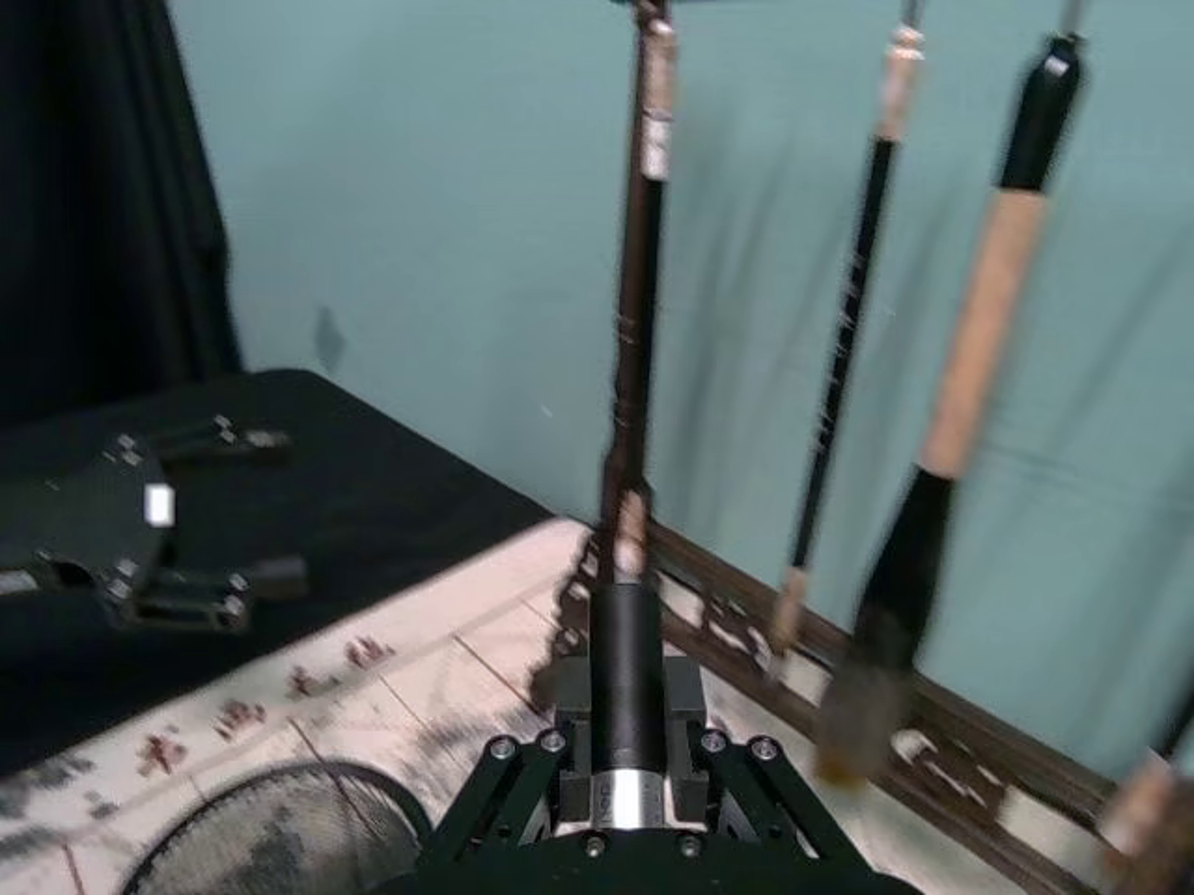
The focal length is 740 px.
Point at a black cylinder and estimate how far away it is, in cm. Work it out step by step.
Location: (624, 614)
Edge pixels: (625, 583), (629, 767)
Size in the image = √((629 − 625)² + (767 − 583)²) = 184 px
Actual size ≈ 3.9 cm
Distance = focal length × actual size ÷ size in the image = 740 × 3.9 ÷ 184 = 15.7 cm
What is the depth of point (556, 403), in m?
0.534
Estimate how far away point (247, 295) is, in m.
0.881
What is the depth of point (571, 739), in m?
0.146
